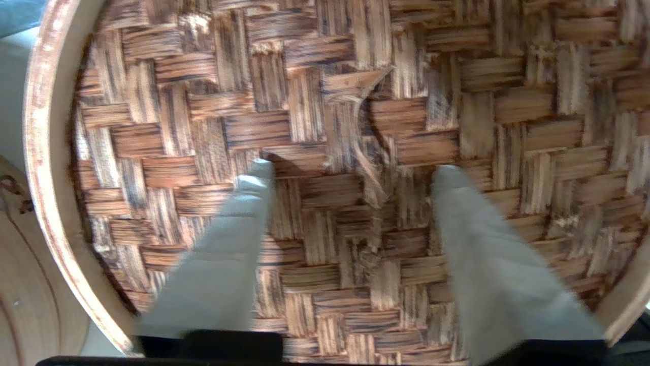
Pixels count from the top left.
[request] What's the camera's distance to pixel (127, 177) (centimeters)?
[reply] It's about 14.8 centimeters away.
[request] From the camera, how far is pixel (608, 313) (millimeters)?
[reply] Approximately 157 millimeters.
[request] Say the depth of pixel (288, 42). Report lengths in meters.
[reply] Its depth is about 0.130 meters.
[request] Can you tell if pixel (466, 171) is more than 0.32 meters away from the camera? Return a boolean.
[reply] False
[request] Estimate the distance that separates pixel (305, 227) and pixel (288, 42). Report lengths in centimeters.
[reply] Roughly 7.9 centimeters.
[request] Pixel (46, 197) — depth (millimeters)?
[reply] Roughly 144 millimeters.
